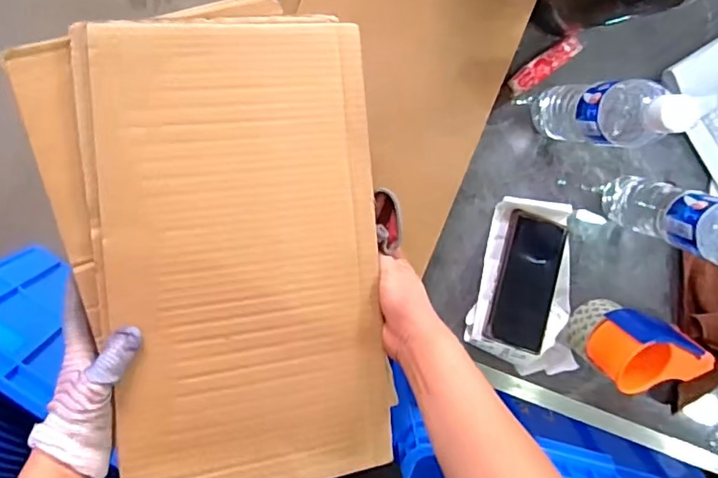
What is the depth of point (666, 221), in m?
0.527
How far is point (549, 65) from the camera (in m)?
0.627
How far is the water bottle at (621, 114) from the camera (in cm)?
54.4
